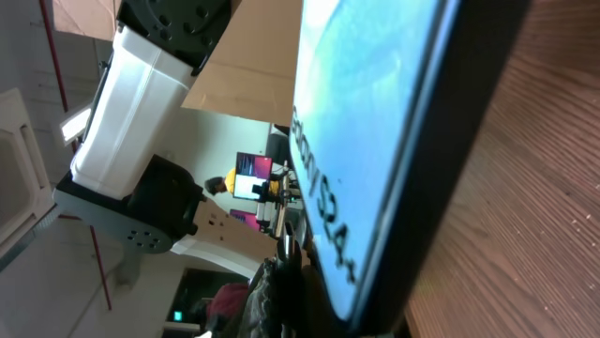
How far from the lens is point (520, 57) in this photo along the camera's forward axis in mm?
302

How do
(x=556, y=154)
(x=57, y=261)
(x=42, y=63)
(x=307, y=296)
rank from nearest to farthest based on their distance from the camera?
(x=307, y=296) → (x=556, y=154) → (x=42, y=63) → (x=57, y=261)

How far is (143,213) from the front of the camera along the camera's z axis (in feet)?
1.033

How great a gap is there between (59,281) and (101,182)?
4.559 metres

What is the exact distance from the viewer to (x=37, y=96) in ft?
10.106

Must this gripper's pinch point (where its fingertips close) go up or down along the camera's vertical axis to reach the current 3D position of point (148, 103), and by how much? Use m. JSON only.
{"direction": "up", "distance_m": 0.085}

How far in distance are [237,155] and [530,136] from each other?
342.3 centimetres

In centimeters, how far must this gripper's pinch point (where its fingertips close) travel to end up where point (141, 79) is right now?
19.9

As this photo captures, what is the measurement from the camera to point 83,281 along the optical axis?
406.3 centimetres

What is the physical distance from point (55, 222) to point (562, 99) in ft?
14.706

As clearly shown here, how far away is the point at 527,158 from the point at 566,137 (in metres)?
0.037

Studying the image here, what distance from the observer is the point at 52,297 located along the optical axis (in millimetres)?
3594

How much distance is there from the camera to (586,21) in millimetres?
244

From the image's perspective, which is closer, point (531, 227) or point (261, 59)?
point (531, 227)

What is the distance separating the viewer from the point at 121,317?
412.1cm

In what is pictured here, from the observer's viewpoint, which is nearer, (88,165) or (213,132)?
(88,165)

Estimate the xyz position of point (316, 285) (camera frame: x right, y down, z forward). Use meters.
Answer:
(0.005, 0.029, 0.075)

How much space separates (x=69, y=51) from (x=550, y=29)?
395.4 centimetres

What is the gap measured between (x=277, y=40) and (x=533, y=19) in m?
0.660

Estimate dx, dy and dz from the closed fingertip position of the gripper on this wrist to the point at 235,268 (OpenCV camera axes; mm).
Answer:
(-79, 95, 295)

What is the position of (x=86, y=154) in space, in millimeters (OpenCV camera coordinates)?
(-189, -12, 271)

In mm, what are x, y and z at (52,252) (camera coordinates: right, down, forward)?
(-2869, 989, 3538)

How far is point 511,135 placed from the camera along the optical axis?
0.299m

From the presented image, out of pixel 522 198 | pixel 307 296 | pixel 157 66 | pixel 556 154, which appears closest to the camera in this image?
pixel 307 296

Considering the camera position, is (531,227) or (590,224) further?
(531,227)

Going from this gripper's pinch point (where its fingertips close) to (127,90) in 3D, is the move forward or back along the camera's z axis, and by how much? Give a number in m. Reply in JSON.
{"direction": "forward", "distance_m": 0.135}

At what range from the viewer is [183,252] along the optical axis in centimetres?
35.1
